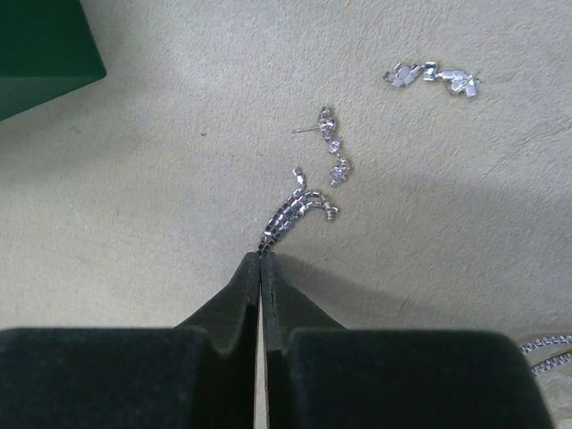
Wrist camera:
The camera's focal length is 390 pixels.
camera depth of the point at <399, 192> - 13.1 centimetres
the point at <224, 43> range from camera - 13.2 centimetres
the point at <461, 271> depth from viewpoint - 13.3 centimetres
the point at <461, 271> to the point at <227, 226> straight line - 8.6 centimetres
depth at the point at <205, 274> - 16.3 centimetres
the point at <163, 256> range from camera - 16.7 centimetres
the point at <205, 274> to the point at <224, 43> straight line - 9.1 centimetres
